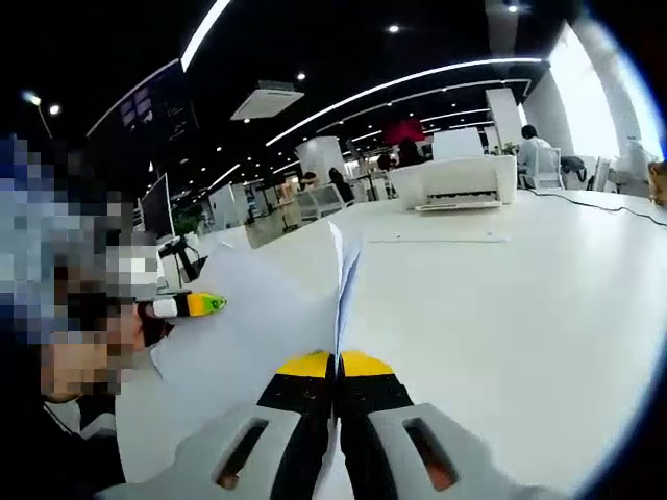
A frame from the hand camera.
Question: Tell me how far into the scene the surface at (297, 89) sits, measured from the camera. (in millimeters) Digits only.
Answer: 2697

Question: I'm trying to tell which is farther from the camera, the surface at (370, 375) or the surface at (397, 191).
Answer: surface at (397, 191)

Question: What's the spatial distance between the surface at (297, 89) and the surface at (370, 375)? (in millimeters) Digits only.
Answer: 3749

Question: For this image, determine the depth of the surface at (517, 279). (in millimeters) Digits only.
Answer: 196

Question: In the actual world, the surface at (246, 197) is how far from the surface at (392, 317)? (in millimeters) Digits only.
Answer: 5132

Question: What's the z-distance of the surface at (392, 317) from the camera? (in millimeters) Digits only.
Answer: 221

